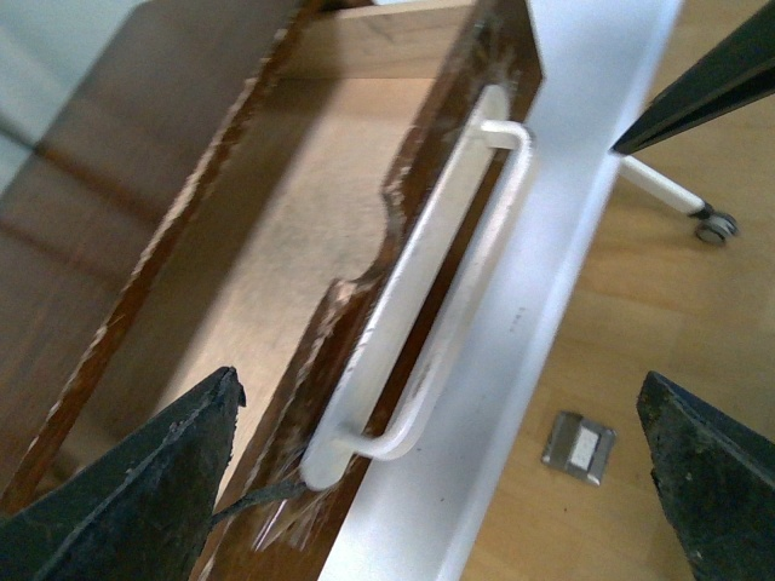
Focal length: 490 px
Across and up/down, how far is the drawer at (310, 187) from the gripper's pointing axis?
2.4 inches left; 1.2 inches down
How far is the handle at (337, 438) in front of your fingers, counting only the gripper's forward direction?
2.2 inches
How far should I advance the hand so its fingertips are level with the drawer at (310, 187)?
9.3 inches
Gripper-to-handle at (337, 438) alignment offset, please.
1.2 inches left; 3.0 inches down
